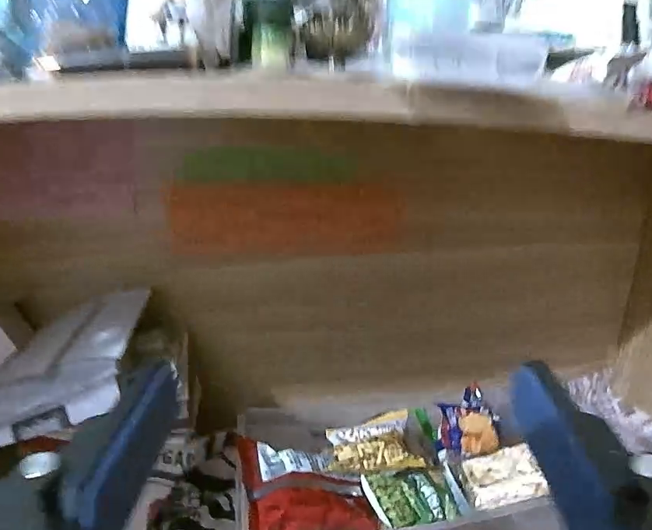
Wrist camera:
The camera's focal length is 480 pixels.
Operator: How far away from the viewer does point (x=611, y=478) sit in cm? Leave out the unit.
Robot: 6.7
Operator: Work out how far point (x=46, y=236) is from point (x=293, y=355). Use cm. Leave out the unit.
Robot: 26.0
Operator: Point (x=553, y=47) vs point (x=345, y=184), which is nearer the lens?
Robot: point (x=553, y=47)
Operator: What depth would a depth sensor at the camera report for point (x=418, y=486) in cm? Leave out the unit.
Robot: 31.3
Operator: In this picture, how far from the camera is point (x=293, y=355) in cm? Leave out the unit.
Robot: 45.9
Operator: Could you estimate how far point (x=46, y=236) is from the camera in cm? Leave out the unit.
Robot: 37.7
Operator: How far from the camera would you say point (x=208, y=415) is in cm? Leave out the unit.
Robot: 46.5
